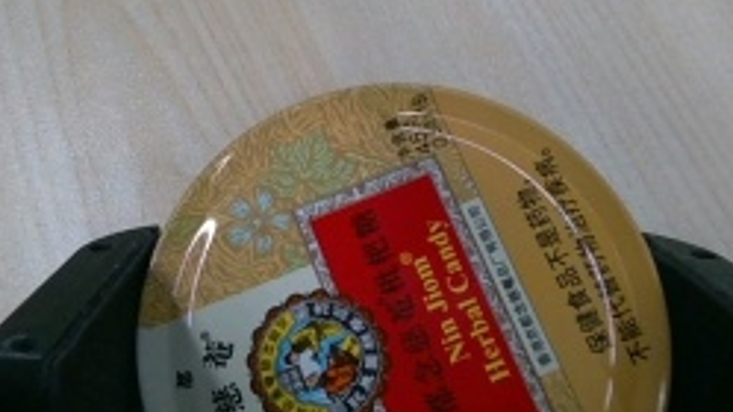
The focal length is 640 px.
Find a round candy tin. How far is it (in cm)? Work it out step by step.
Position in the image: (407, 328)
Endpoints: (142, 326), (666, 326)
Size in the image = 666 − 142 = 524 px
Real size ≈ 5.9 cm
Distance = focal length × real size ÷ size in the image = 640 × 5.9 ÷ 524 = 7.2 cm
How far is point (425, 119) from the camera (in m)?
0.08
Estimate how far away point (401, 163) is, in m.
0.08
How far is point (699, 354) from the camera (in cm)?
7.5
